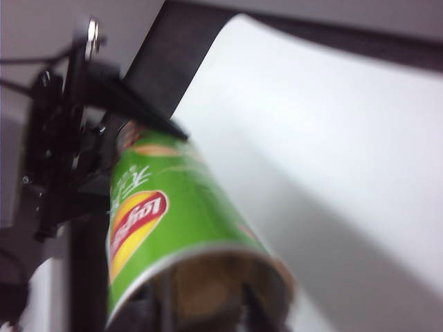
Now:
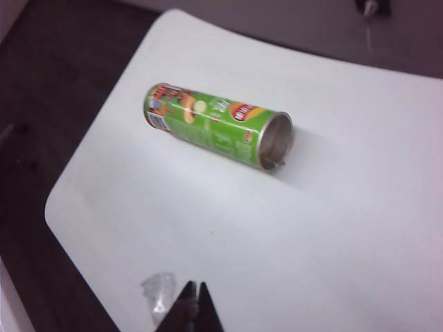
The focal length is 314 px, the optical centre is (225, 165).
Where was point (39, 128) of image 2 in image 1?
hidden
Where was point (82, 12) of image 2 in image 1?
[195, 23]
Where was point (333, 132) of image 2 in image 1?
[412, 195]
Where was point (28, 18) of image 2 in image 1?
[154, 33]
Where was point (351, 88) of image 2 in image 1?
out of view
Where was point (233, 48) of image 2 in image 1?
[288, 61]
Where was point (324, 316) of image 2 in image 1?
out of view
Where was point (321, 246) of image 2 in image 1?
out of view
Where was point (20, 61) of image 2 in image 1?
[146, 74]
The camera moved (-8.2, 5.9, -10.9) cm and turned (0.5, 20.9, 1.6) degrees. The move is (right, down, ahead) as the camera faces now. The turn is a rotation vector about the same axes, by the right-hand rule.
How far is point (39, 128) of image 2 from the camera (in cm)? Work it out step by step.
Same point in image 1: hidden, so can't triangulate
Depth by eye ≈ 221.0 cm
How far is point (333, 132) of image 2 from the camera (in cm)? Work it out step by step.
Same point in image 1: (412, 195)
Lens distortion: small
With the camera's turn undone = (412, 195) rotated by (-0.5, -20.9, -1.6) degrees = (280, 191)
Disparity in y = 191 − 132 = 59 px
Pixels from centre = 191 − 165 = 26 px
Depth = (focal length × move down − pixels from centre × move ahead) ÷ disparity = (314 × 5.9 − 26 × (-10.9)) ÷ 59 = (1852.6 − (-283.4)) ÷ 59 = 2136 ÷ 59 = 36.2 cm
